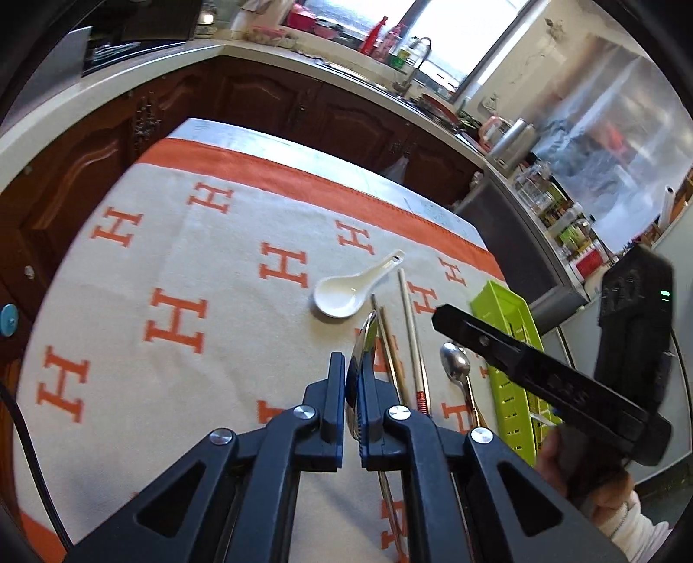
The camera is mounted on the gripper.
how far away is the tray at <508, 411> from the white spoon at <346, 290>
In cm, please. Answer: My estimate is 23.6cm.
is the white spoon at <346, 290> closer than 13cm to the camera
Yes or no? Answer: no
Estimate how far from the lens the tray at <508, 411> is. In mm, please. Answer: Estimated at 244mm.
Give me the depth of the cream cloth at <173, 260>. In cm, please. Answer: Roughly 19.7cm from the viewpoint.
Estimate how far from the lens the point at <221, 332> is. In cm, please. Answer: I'd estimate 18.8cm.
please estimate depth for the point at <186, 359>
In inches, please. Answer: Somewhere near 6.4in.
